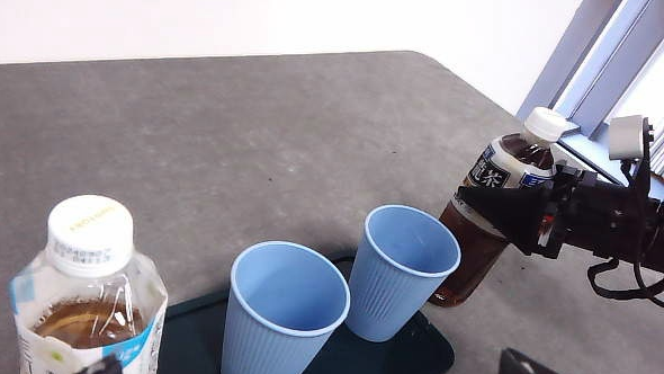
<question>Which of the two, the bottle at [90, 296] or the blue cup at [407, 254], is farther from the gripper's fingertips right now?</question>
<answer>blue cup</answer>
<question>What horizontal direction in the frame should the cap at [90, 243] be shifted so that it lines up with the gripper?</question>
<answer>right</answer>
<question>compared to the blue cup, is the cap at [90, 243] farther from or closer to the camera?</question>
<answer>closer</answer>
